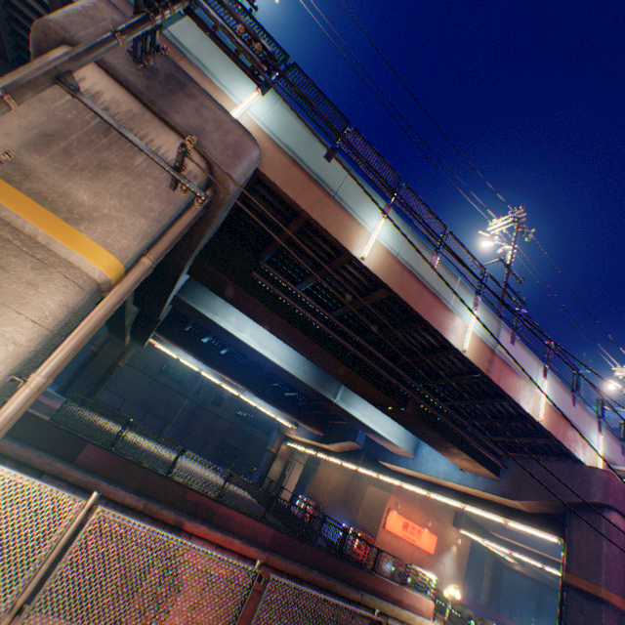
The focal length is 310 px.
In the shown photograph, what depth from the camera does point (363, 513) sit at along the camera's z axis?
2895cm

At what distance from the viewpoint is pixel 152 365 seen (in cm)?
4238

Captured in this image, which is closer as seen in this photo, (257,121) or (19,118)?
(19,118)

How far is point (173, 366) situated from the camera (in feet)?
145

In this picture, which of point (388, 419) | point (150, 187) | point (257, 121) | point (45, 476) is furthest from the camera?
point (388, 419)

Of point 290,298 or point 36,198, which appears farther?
point 290,298

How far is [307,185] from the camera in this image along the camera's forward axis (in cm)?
884

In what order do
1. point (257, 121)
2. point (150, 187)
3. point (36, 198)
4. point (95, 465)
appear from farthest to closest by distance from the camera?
point (95, 465), point (257, 121), point (150, 187), point (36, 198)

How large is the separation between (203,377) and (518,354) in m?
41.6

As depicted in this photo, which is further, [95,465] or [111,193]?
[95,465]

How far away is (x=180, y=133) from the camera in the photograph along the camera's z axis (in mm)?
6375

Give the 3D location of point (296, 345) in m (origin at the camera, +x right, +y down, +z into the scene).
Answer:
(-0.68, 1.38, 13.20)

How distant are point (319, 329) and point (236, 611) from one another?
8951mm

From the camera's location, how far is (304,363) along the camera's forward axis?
58.0 ft

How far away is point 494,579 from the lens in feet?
169

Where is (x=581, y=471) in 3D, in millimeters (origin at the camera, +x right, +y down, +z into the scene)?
(11602, 6844, 13477)

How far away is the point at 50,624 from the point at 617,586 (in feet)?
58.3

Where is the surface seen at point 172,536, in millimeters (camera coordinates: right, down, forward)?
(-1651, 2640, 3682)

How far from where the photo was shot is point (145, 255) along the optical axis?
6.11 m

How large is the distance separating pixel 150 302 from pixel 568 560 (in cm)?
2083

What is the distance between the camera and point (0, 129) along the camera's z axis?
4934 millimetres

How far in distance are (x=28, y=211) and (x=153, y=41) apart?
12.0ft

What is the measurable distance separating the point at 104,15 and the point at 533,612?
289 ft
